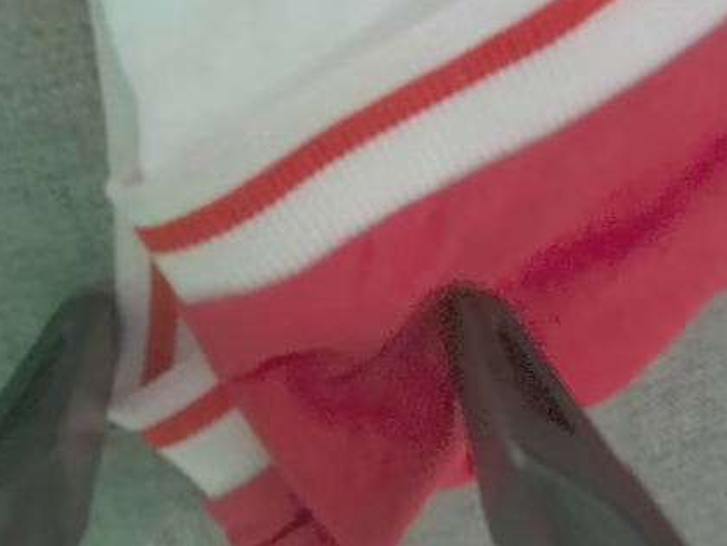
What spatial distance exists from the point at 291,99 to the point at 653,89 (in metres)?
0.044

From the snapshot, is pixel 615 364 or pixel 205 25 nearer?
pixel 205 25

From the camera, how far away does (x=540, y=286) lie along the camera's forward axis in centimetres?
10.9

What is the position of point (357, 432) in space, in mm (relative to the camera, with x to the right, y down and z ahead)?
(-1, 19, 103)

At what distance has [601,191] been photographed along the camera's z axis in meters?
0.105

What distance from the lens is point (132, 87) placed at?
80 mm

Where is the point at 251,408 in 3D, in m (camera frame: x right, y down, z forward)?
(-0.013, 0.015, 0.098)

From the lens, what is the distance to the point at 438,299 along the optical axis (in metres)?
0.103

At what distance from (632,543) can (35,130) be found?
0.219 ft

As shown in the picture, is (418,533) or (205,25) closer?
(205,25)

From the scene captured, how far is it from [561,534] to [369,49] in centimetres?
4.9

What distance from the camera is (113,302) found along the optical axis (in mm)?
91

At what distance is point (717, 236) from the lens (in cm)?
11.3

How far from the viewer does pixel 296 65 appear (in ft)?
0.278

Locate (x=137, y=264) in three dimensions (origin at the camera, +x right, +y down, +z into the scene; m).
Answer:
(-0.024, -0.001, 0.090)

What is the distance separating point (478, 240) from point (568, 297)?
0.055 ft

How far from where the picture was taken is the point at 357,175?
0.090m

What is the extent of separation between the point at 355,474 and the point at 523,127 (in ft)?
0.148

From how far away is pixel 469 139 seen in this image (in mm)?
93
